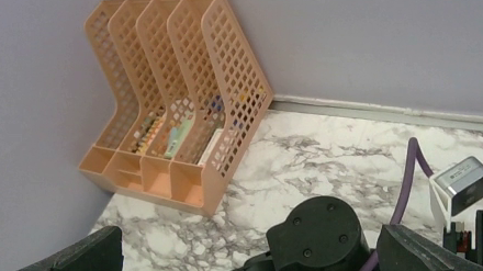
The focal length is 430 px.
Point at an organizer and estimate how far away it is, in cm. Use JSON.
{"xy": [188, 83], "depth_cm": 83.9}
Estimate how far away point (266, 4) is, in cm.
75.7
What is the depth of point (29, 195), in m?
0.86
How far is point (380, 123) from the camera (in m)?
0.83
